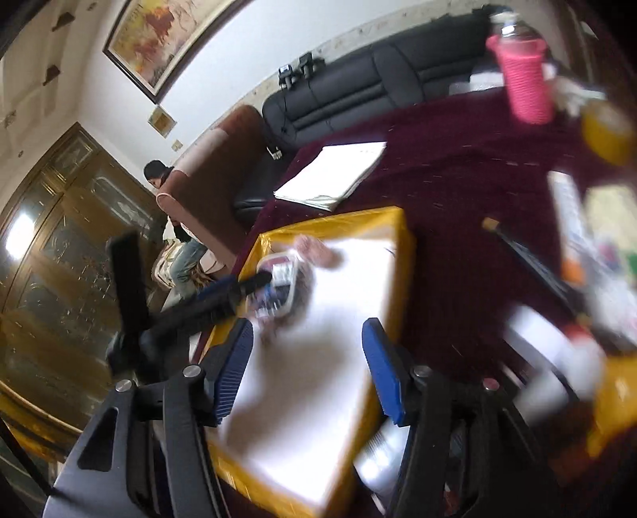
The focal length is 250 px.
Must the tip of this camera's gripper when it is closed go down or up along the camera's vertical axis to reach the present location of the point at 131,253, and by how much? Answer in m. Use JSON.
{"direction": "up", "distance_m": 0.043}

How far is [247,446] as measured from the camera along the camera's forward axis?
0.219 metres

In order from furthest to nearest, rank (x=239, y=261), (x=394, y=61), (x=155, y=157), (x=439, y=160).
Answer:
(x=155, y=157)
(x=394, y=61)
(x=239, y=261)
(x=439, y=160)

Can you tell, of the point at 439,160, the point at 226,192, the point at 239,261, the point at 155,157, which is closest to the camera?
the point at 439,160

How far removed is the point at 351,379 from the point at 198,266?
171.0 cm

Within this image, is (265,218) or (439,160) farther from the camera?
(265,218)

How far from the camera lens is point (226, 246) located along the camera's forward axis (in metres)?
1.325

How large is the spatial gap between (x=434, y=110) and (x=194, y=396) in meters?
0.551

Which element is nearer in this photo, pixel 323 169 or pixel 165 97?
pixel 323 169

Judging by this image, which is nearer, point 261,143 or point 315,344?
point 315,344

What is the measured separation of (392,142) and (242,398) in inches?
18.60

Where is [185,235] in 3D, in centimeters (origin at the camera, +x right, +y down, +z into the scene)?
(-82.6, -17.8, 153.2)

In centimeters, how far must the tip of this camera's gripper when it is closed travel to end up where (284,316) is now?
18.3

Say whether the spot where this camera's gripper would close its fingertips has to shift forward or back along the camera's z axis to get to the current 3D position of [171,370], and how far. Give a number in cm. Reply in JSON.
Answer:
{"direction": "forward", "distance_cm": 2.9}

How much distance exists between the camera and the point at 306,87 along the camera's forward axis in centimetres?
113.0

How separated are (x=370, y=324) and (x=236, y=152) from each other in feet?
4.960

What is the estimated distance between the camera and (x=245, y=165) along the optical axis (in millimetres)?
1423

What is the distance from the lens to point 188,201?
1129mm

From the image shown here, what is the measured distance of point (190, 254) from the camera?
162.0 cm

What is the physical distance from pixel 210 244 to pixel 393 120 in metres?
1.204

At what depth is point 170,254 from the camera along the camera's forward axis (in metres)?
2.072

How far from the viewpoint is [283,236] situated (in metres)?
0.358

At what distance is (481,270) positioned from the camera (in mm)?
191

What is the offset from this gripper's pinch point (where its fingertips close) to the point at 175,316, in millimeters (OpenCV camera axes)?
(-101, 5, 36)

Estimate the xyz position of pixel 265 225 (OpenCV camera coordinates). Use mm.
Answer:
(-79, -71, 473)

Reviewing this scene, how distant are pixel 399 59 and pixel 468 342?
50.84 inches

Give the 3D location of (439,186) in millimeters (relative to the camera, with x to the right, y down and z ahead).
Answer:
(172, -97, 275)
